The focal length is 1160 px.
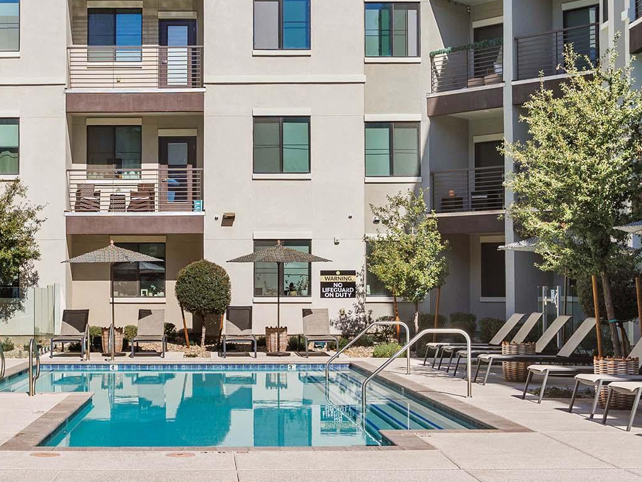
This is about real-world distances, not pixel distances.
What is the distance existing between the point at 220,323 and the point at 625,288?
33.7 feet

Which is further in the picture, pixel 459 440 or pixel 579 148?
pixel 579 148

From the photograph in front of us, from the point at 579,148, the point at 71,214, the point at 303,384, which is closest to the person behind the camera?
the point at 579,148

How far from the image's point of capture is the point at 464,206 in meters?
32.1

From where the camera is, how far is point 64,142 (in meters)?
29.2

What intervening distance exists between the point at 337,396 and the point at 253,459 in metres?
8.74

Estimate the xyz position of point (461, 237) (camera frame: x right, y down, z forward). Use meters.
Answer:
(3.85, -0.11, 32.89)

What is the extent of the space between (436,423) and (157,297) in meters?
16.8

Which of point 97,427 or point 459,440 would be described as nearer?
point 459,440

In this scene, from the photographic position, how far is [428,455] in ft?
34.7

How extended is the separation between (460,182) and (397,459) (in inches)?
886

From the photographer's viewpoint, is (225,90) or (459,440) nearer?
(459,440)

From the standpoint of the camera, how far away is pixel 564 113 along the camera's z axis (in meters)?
18.0

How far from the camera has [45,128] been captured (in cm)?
2914

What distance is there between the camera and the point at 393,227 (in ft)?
96.2

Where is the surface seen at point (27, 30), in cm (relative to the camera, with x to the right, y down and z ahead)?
(-755, -543, 2918)

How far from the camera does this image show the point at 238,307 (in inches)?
1149

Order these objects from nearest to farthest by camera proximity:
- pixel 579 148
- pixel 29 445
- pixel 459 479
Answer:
pixel 459 479 < pixel 29 445 < pixel 579 148

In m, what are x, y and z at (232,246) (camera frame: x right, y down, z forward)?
(-2.26, 0.14, 29.47)

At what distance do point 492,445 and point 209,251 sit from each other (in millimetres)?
18751

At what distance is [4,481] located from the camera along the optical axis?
28.9 feet

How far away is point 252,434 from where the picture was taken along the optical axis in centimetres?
1425

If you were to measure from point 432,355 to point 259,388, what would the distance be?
552cm
